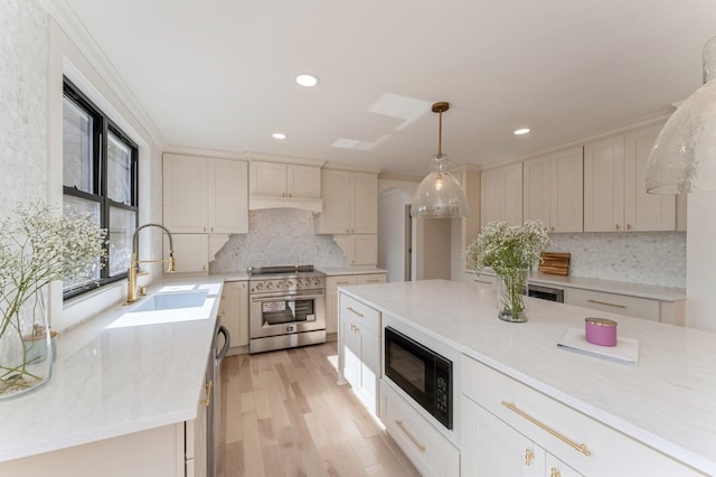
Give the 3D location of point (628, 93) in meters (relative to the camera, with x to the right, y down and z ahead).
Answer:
(1.95, -1.05, 2.09)

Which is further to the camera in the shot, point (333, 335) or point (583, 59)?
point (333, 335)

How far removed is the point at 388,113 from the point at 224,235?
2.49 metres

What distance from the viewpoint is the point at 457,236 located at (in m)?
5.04

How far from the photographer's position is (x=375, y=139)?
3.08m

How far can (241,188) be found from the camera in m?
3.64

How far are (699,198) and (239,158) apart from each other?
436 cm

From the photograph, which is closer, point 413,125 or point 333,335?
point 413,125

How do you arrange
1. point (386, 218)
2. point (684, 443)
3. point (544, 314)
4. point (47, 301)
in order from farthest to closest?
point (386, 218), point (544, 314), point (47, 301), point (684, 443)

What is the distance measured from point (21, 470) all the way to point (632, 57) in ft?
10.0

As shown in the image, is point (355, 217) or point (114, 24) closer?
point (114, 24)

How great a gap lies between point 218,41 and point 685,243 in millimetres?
3999

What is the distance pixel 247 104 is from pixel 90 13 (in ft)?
3.26

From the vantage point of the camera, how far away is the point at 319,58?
66.7 inches

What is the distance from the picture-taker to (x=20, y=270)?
951 millimetres

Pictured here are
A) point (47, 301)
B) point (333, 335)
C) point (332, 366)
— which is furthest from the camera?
point (333, 335)

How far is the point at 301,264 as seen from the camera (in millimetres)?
4148

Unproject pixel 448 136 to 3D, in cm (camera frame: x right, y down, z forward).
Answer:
(93, -105, 298)

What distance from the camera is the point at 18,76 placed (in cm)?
111

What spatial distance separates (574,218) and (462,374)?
9.34ft

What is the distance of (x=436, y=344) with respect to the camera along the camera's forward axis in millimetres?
1460

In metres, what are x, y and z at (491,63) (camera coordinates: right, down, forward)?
(0.80, -1.05, 1.73)

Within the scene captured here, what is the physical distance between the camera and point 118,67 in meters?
1.79
